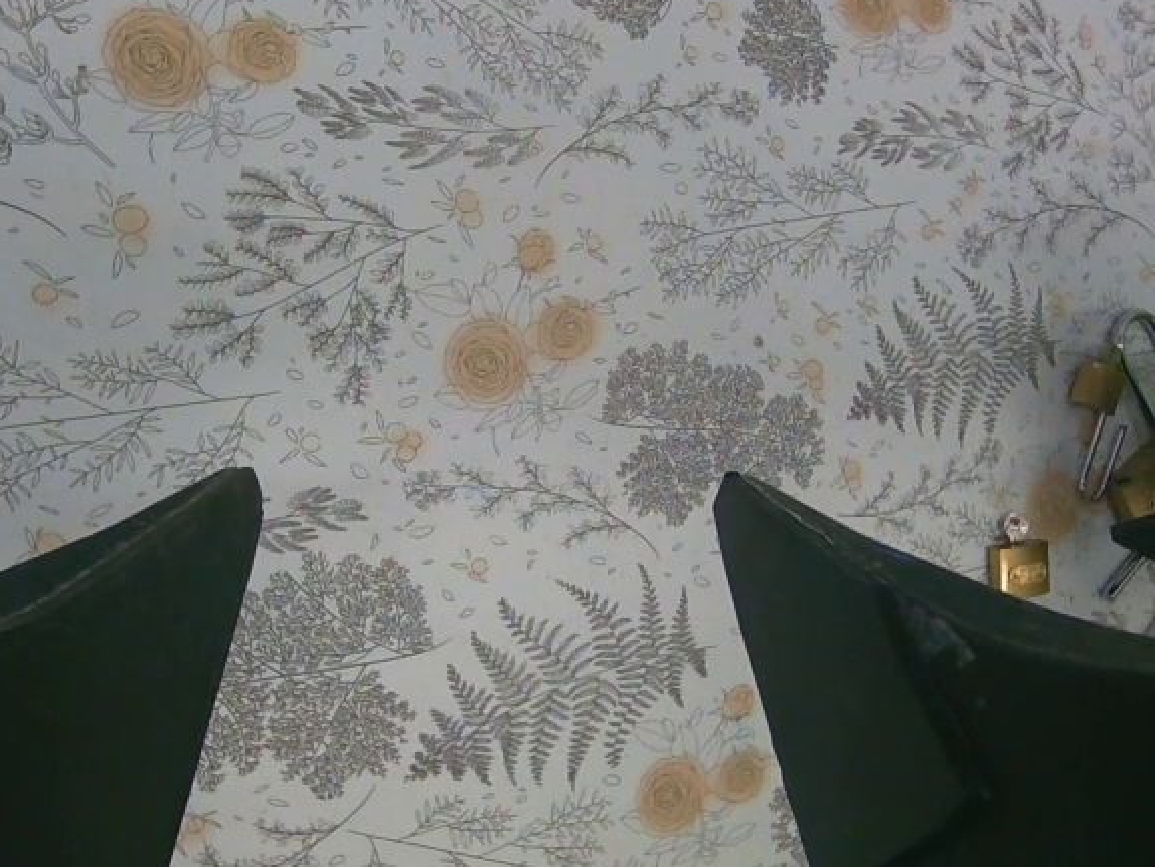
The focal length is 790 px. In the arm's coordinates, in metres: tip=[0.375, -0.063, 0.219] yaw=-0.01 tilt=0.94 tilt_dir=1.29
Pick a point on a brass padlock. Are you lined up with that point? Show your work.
Brass padlock: pixel (1019, 560)
Where the gripper would land if it went straight down: (335, 445)
Error right in the image ≈ 0.387 m
Error up in the image ≈ -0.070 m
Image right, in the arm's axes = (cos(yaw), sin(yaw)) = (cos(-0.01), sin(-0.01)) = (1.000, -0.010)
Image up, in the arm's axes = (-sin(yaw), cos(yaw)) = (0.010, 1.000)
Move = error right * image right + error up * image up = 0.387 * (1.000, -0.010) + (-0.070) * (0.010, 1.000) = (0.386, -0.074) m
Target = tip + move = (0.375, -0.063) + (0.386, -0.074) = (0.761, -0.137) m
Length of the move = sqrt(0.386^2 + (-0.074)^2) = 0.393 m
Lined up (within 0.02 m)? 0.393 >= 0.02, so no
